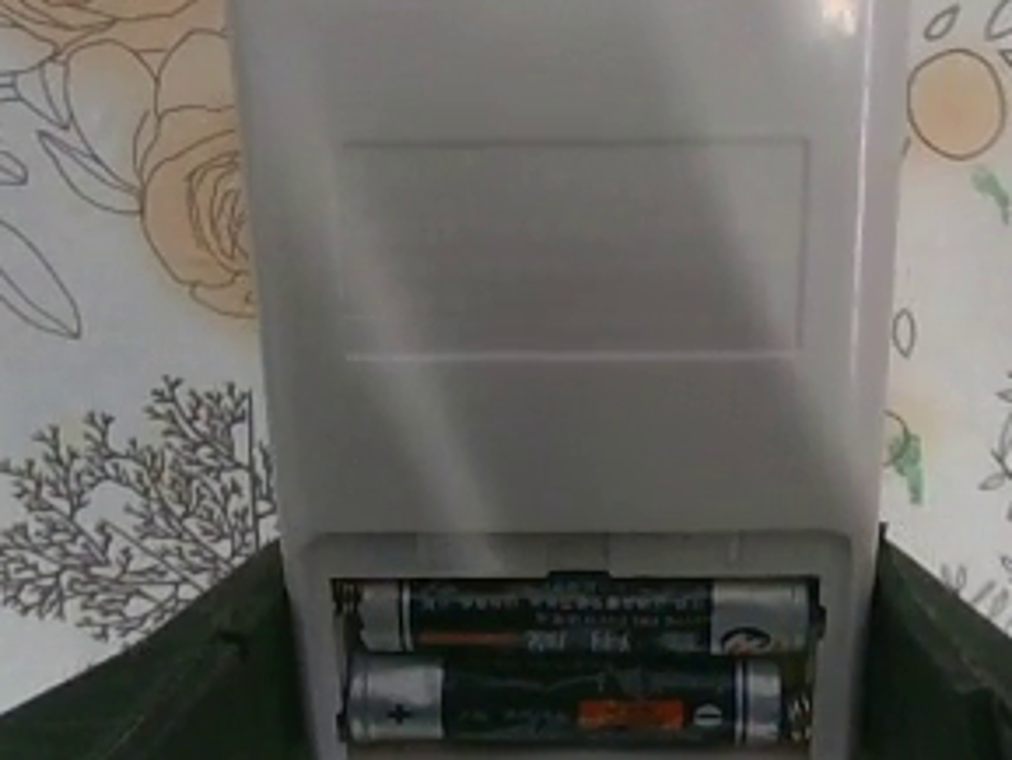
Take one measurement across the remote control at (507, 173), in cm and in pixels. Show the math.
Actual size: about 5.2 cm
Endpoints: (246, 173), (894, 173)
Size in pixels = 894 - 246 = 648 px
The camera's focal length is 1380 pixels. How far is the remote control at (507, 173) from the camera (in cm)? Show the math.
Depth = focal length * actual size / size in pixels = 1380 * 5.2 / 648 = 11.1 cm
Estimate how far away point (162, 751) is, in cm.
8.9
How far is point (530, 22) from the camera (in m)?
0.105
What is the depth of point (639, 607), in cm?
12.6
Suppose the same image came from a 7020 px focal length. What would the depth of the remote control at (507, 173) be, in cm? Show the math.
Depth = focal length * actual size / size in pixels = 7020 * 5.2 / 648 = 56.3 cm
